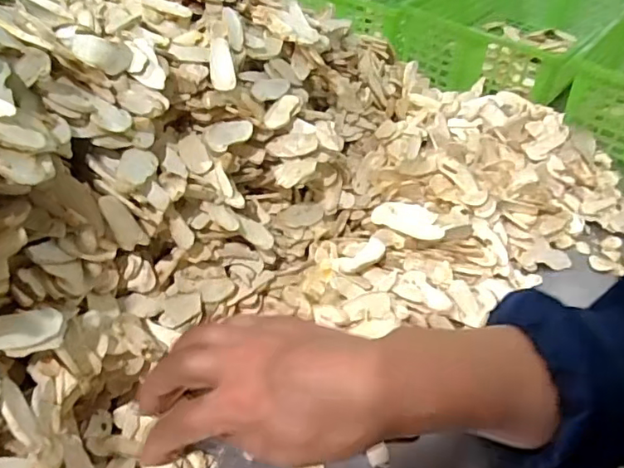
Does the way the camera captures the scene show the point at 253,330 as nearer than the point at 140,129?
Yes

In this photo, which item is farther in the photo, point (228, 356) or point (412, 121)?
point (412, 121)

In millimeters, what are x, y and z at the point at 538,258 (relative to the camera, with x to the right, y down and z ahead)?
(206, 21, 519)

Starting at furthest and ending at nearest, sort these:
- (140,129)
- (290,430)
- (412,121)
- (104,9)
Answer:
(412,121) → (104,9) → (140,129) → (290,430)

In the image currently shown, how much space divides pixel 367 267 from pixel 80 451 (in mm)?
254

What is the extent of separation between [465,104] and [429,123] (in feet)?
0.156

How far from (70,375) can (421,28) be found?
590 millimetres

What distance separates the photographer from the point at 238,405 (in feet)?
0.968

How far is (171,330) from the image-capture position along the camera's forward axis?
387 millimetres

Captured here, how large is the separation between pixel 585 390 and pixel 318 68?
33.3 cm

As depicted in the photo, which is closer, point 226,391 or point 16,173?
point 16,173

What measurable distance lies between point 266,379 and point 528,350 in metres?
0.149

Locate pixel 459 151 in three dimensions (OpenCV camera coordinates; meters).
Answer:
(0.140, -0.080, 0.524)

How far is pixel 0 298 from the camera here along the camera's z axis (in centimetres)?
28.8

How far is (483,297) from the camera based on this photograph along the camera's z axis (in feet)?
1.546

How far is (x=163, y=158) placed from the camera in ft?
1.349

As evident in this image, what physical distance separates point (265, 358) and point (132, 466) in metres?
0.119

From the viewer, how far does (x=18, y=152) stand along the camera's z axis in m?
0.268

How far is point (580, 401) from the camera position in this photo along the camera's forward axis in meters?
0.302

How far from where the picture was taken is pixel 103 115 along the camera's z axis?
0.349 metres

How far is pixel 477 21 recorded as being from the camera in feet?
2.963

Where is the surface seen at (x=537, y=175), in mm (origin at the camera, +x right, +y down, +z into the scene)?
(220, -59, 550)

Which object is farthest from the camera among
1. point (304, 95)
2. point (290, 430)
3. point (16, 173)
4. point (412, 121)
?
point (412, 121)
